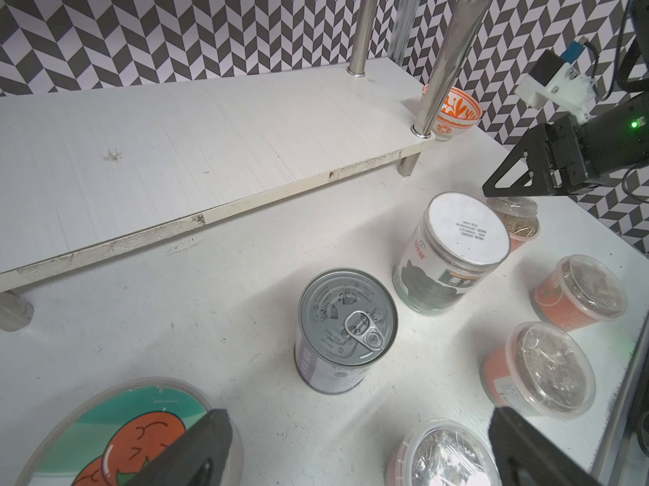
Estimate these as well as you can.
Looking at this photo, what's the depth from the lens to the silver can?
7.4 inches
